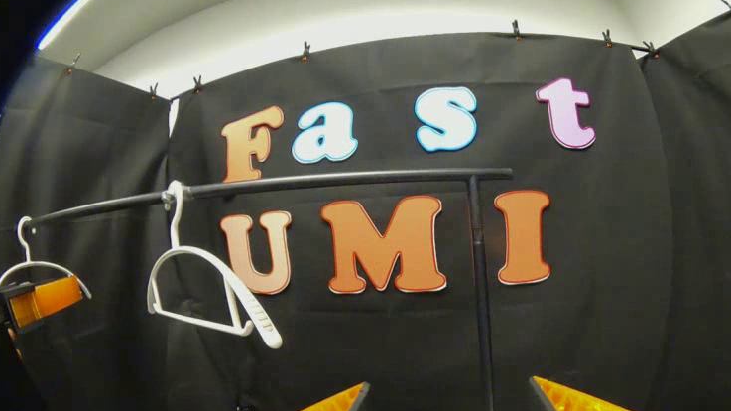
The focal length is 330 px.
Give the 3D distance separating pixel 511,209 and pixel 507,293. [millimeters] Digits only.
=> 302
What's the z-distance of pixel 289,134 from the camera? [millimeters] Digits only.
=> 1171
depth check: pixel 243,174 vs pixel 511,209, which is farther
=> pixel 243,174
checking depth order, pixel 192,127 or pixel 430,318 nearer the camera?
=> pixel 430,318
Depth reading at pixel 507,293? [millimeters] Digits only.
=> 875
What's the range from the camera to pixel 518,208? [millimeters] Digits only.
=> 905
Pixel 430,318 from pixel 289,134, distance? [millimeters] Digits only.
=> 904
